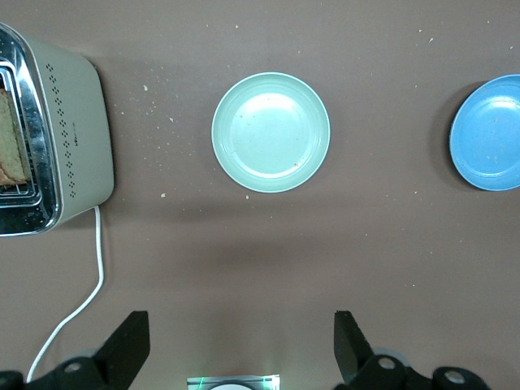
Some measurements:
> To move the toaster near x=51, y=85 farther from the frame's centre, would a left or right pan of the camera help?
right
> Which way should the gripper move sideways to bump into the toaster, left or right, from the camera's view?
left
